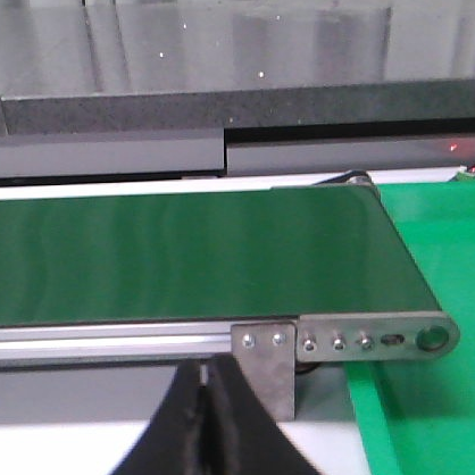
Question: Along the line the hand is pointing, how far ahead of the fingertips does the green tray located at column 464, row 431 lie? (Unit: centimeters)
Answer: The green tray located at column 464, row 431 is 15.2 centimetres ahead.

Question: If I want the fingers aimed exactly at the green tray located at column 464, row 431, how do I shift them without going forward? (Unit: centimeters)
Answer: 13.6 centimetres right and 12.7 centimetres down.

